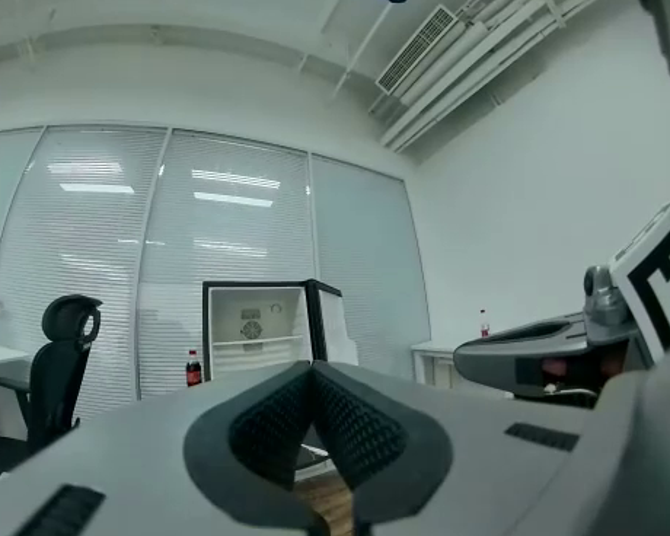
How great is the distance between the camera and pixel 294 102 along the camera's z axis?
1.711 metres

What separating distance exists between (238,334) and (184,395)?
0.949 m

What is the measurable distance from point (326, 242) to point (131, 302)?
1.291 meters

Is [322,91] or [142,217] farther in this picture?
[322,91]

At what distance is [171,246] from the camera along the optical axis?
1057mm

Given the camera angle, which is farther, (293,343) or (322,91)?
(322,91)

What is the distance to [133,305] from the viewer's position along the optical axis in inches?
35.24

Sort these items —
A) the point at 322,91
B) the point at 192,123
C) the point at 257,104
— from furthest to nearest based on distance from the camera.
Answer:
the point at 322,91 → the point at 257,104 → the point at 192,123

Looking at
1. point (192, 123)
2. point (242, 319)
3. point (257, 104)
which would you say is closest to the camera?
point (242, 319)

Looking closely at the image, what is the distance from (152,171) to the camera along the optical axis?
103.9cm

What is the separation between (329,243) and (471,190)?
1.350 metres

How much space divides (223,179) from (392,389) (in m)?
1.558

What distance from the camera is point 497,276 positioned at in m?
1.537

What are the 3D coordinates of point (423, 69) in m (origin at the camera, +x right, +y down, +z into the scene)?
(0.787, -1.626, 1.388)

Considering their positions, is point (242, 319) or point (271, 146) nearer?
point (242, 319)

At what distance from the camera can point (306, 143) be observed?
5.483 ft

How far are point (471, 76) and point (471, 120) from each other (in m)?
0.496

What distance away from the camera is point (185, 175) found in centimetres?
115.6

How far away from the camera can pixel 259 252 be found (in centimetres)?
132.5

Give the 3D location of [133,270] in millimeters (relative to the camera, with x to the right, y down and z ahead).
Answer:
(-1098, 31, 922)

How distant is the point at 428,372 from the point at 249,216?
6.120ft

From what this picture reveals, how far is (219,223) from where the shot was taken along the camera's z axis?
122.4 cm

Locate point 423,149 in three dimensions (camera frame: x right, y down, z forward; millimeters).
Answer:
(1001, -1290, 2187)
